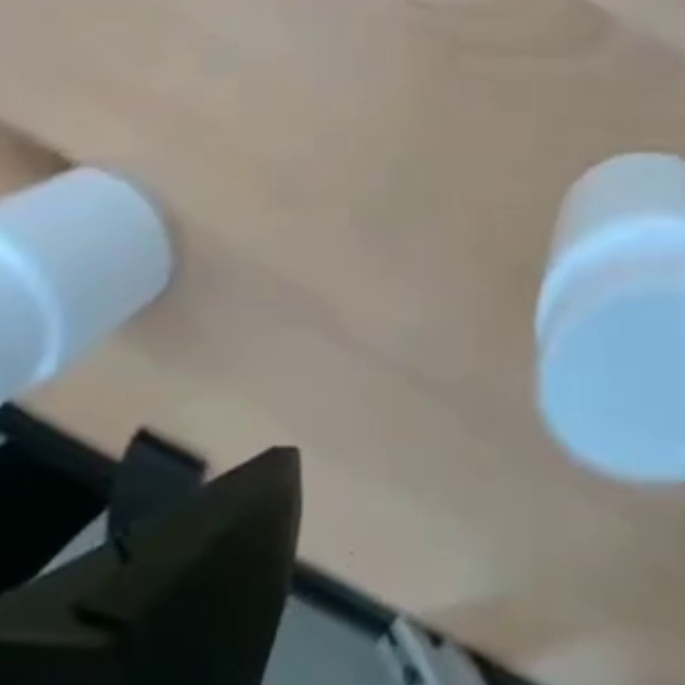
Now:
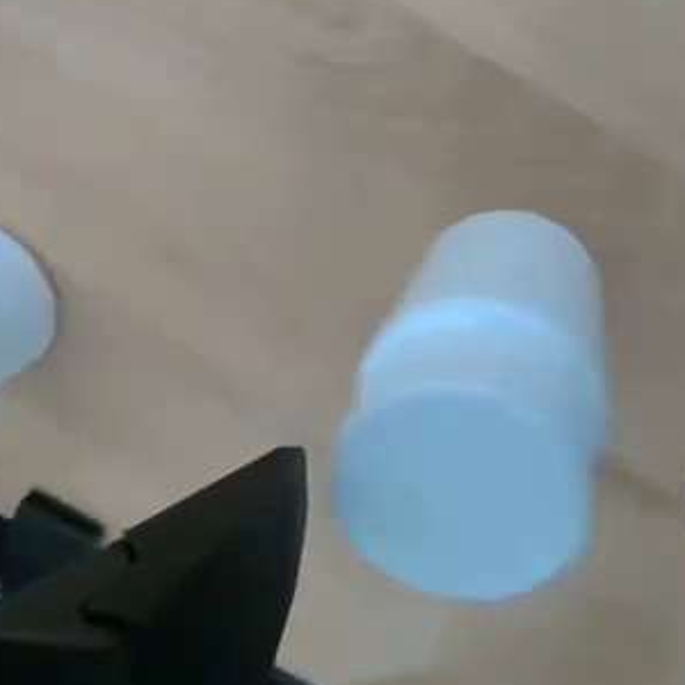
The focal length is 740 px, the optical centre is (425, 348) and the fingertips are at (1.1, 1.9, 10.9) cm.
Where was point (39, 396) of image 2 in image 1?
[151, 339]
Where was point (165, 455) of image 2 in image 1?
[276, 392]
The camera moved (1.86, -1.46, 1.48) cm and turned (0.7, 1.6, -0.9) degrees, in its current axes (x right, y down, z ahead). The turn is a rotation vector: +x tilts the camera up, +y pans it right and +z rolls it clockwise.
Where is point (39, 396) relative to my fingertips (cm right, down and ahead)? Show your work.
In image 1: (151, 339)
Lens distortion: small
With the camera's turn undone = (151, 339) rotated by (-0.7, -1.6, 0.9) degrees = (127, 343)
Parallax in x = 127 - 39 = 88 px
Pixels from centre = 127 - 425 = -298 px
Depth = (focal length × move right - pixels from centre × move ahead) / parallax = (740 × 1.86 - (-298) × 1.48) / 88 = (1376.4 - (-441.04)) / 88 = 1817.44 / 88 = 20.7 cm
Right of the camera = (x - centre x) × depth / focal length = (39 - 425) × 20.7 / 740 = -10.8 cm
Down from the camera = (y - centre y) × depth / focal length = (396 - 348) × 20.7 / 740 = 1.3 cm
From the fingertips = (right, down, depth) - fingertips = (-10.8, 1.3, 20.7) - (1.1, 1.9, 10.9) = (-11.9, -0.6, 9.8) cm
Between the fingers? no
